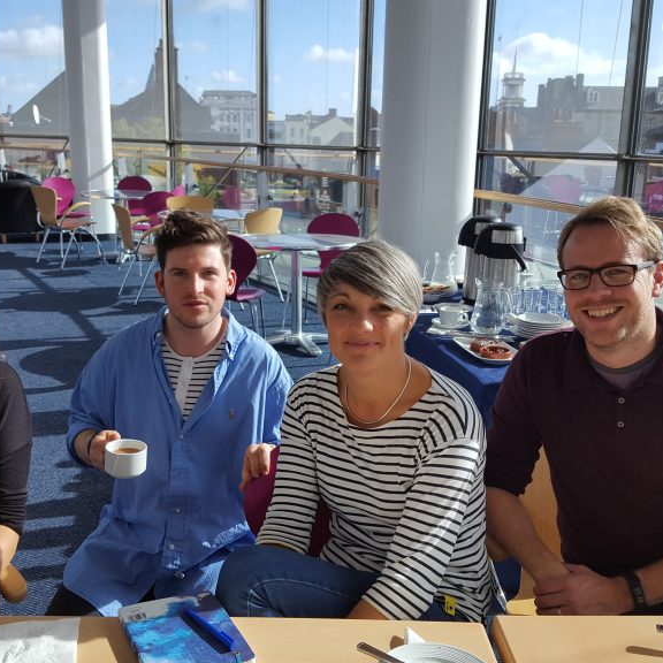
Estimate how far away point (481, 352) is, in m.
2.91
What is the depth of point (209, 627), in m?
1.14
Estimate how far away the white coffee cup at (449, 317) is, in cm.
324.2
